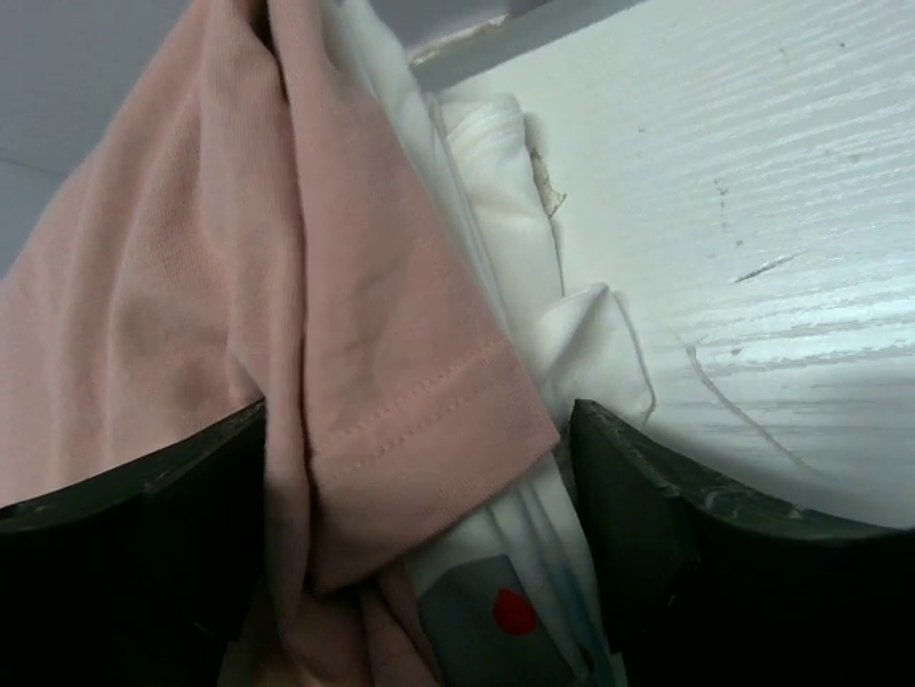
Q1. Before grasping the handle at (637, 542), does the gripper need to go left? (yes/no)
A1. I'd need a view that shows the handle, and this one doesn't.

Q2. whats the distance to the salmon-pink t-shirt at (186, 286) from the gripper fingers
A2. The fingertips are 7.1 cm from the salmon-pink t-shirt at (186, 286).

